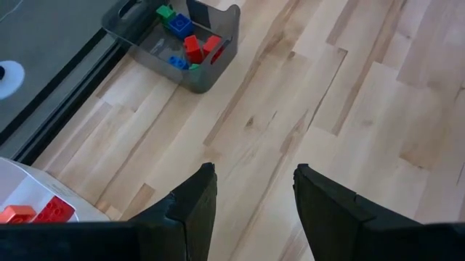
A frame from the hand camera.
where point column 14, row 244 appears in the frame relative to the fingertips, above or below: Below.
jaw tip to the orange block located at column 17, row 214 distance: 38.4 centimeters.
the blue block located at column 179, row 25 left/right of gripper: Left.
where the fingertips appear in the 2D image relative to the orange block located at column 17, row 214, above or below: Above.
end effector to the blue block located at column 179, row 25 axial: 37.2 centimeters.
